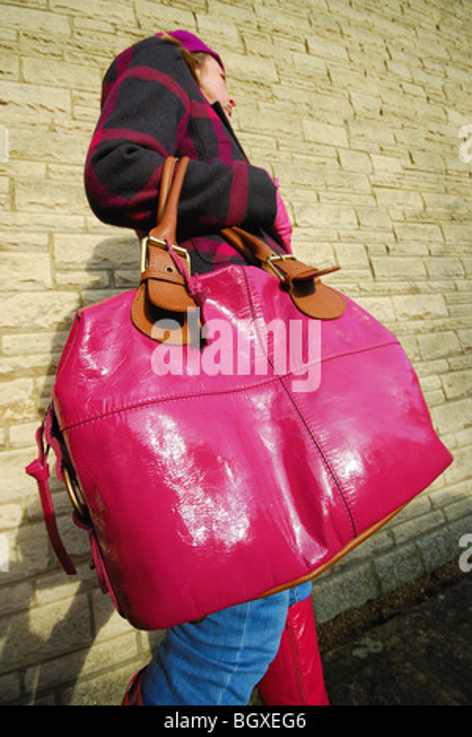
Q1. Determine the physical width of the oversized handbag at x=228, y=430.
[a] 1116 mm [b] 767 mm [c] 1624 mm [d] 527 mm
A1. [d] 527 mm

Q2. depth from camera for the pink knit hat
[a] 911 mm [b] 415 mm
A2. [a] 911 mm

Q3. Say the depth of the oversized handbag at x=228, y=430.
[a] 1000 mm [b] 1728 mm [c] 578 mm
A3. [c] 578 mm

